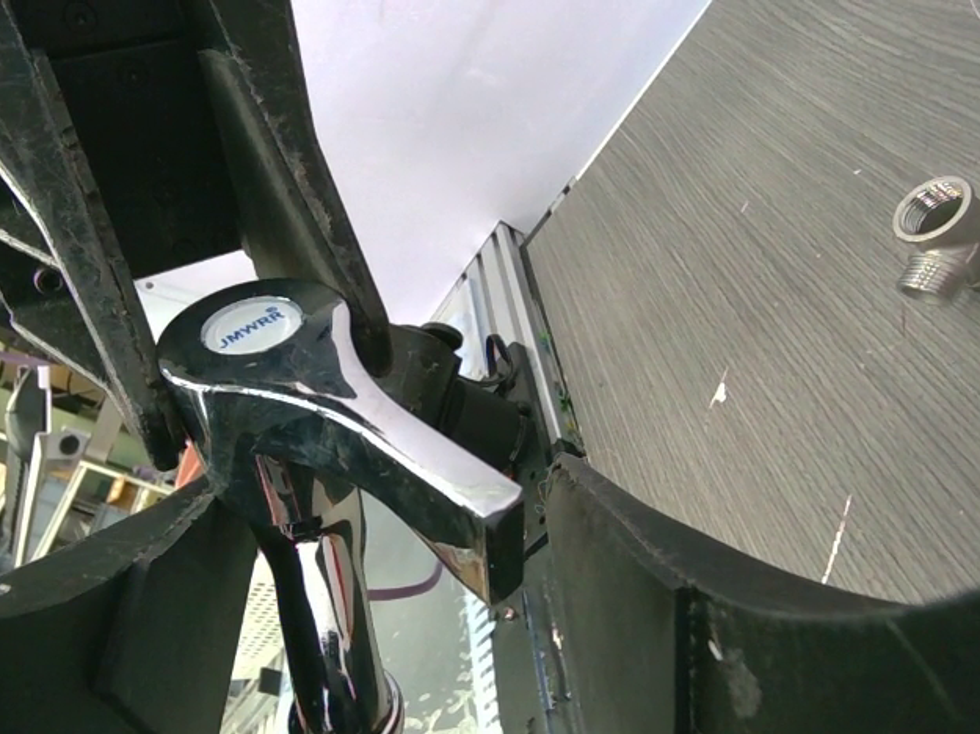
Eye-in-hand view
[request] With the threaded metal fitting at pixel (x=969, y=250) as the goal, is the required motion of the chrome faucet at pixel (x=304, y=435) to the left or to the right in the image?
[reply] Right
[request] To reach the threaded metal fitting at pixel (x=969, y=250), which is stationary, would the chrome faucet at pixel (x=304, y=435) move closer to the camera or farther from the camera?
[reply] Farther
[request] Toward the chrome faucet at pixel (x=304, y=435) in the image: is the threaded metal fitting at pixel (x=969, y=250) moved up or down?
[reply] Down
